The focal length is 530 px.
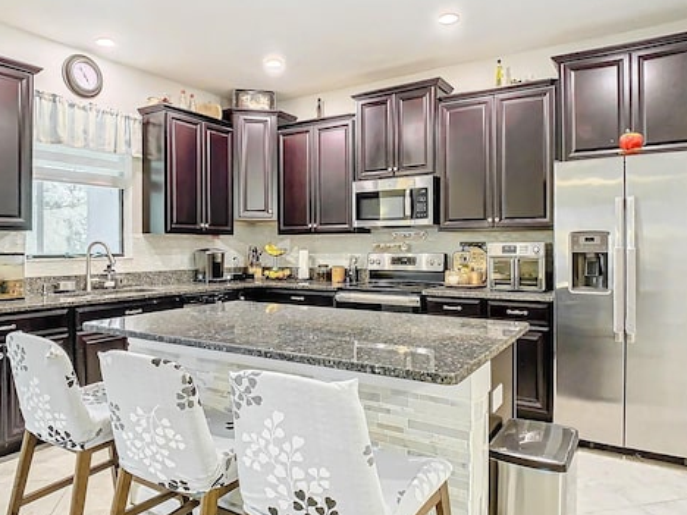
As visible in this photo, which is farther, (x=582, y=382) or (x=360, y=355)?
(x=582, y=382)

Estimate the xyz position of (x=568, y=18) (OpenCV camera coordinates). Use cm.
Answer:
(158, -168, 379)

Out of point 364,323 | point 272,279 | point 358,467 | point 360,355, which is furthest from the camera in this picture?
point 272,279

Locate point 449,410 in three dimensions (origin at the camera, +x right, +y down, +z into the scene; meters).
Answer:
(0.34, 0.49, 1.69)

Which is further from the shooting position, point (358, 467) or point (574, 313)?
point (574, 313)

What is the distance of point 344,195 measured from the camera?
5.00 m

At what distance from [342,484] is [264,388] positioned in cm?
30

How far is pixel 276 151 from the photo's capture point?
5.33 metres

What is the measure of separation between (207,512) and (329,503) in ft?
1.52

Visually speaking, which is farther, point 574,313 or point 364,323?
point 574,313

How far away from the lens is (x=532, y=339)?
3.70 m

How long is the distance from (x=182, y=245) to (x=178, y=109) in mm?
1282

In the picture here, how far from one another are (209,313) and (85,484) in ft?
3.38

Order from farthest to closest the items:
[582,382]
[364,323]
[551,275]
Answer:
[551,275]
[582,382]
[364,323]

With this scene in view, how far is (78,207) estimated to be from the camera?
4.30 meters

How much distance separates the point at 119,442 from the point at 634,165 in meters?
3.21

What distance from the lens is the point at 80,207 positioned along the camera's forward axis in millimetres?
4316

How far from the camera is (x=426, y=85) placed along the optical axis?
4.46 meters

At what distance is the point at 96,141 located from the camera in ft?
13.9

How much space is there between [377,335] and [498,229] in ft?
8.66

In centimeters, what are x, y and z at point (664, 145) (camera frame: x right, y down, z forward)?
(209, -73, 355)

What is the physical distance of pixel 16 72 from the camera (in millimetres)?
3469

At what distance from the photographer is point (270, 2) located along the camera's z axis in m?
3.47
